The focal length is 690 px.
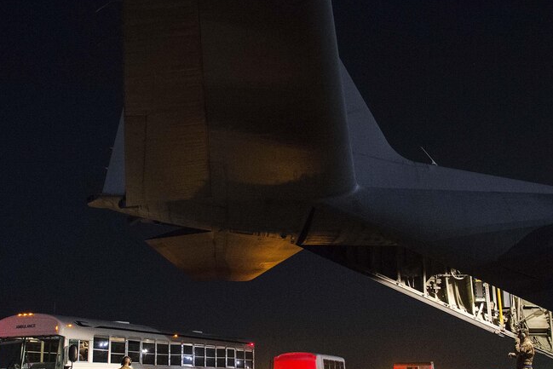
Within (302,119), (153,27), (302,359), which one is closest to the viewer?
(153,27)

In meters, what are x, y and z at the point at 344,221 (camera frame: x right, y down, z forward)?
(1.08, 0.59, 10.85)

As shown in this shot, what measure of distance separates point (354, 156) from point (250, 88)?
13.1ft

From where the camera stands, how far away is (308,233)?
1158 cm

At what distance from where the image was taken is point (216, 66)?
742 cm

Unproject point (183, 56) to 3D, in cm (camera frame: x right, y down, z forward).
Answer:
(-96, -133, 722)

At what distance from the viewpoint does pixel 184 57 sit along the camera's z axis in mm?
7237

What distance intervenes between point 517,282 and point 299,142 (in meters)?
4.19

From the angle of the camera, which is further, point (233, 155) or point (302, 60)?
point (233, 155)

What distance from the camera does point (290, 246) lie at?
14168 millimetres

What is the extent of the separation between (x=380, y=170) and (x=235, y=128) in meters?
3.78

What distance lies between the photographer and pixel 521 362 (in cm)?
1332

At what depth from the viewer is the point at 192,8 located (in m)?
6.72

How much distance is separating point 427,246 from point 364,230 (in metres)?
1.08

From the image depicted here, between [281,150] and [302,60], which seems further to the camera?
[281,150]

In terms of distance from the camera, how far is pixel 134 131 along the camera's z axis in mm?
8296

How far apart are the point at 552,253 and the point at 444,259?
62.7 inches

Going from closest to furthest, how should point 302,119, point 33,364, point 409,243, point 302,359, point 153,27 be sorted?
1. point 153,27
2. point 302,119
3. point 409,243
4. point 33,364
5. point 302,359

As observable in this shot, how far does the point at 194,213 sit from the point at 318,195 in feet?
6.19

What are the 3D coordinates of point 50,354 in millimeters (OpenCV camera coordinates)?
(-5057, 3818, 15541)

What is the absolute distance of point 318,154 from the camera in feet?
29.7

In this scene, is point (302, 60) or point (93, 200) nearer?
point (302, 60)

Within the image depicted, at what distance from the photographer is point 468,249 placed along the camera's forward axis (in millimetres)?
10466
